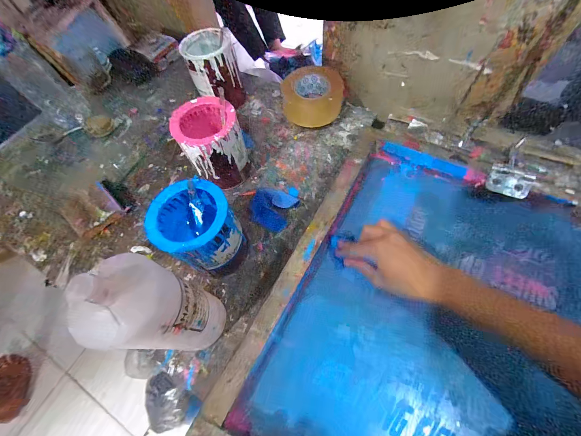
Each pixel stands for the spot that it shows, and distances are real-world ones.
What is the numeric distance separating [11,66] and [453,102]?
919 mm

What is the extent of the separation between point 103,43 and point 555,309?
1.173 m

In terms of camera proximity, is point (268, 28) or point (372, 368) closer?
point (372, 368)

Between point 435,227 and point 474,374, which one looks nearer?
point 474,374

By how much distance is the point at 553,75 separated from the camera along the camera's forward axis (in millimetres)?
560

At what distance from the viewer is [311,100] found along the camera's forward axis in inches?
21.12

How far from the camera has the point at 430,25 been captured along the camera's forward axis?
0.475 metres

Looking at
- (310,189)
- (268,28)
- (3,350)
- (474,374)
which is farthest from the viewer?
(268,28)

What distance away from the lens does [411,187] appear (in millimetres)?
481

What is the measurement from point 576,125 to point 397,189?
484mm

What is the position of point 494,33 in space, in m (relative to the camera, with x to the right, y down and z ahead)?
(0.354, -0.320, 0.438)

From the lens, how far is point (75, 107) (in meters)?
0.622

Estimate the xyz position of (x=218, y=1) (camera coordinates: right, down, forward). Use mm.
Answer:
(-371, -1114, 1297)

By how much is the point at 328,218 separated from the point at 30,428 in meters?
1.264

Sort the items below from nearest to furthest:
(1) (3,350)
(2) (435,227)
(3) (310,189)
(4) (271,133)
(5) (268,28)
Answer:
(2) (435,227), (3) (310,189), (4) (271,133), (1) (3,350), (5) (268,28)

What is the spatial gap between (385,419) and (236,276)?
287mm

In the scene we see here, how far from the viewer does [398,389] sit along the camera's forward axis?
0.328 metres

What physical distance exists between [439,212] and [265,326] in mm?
356

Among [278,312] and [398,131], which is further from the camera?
[398,131]

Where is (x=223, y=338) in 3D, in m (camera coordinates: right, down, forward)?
(-0.103, 0.187, 0.391)

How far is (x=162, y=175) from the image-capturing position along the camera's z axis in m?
0.552

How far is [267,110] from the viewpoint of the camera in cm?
61.4

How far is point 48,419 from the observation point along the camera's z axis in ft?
2.844
